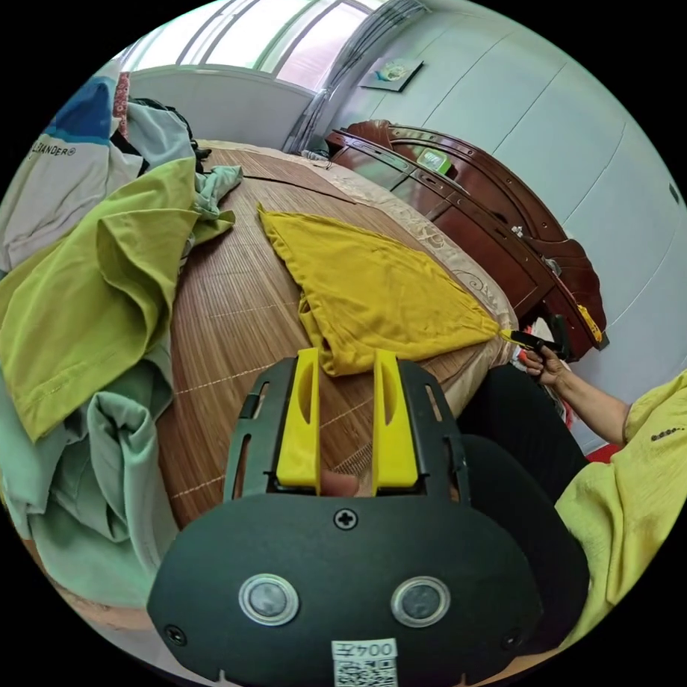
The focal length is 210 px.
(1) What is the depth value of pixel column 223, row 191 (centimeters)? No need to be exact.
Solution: 36 cm
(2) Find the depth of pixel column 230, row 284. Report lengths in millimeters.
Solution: 250 mm
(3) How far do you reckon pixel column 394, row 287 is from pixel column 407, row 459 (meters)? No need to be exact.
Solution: 0.40 m
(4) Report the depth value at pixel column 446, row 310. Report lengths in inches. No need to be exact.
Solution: 20 in
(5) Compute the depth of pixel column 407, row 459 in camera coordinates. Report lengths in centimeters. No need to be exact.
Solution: 6 cm
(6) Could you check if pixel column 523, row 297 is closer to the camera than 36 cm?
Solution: no
